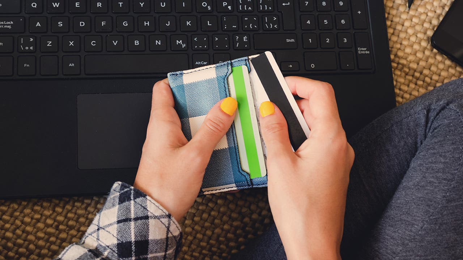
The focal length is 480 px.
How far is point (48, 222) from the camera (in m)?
0.404
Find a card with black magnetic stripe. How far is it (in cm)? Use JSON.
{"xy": [279, 98], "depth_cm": 37.4}
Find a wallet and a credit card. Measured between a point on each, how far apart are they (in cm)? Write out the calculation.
Wallet: pixel (230, 146), depth ≈ 37.4 cm
Credit card: pixel (246, 124), depth ≈ 37.3 cm
Offset across the image ≈ 2.2 cm
Depth offset = 37.4 − 37.3 = 0.1 cm
Distance = √(offset across the image² + depth offset²) = √(2.2² + 0.1²) = 2.2 cm
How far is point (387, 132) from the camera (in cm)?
38.6
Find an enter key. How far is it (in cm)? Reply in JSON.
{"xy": [363, 50], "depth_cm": 41.4}
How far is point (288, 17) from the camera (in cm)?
41.3
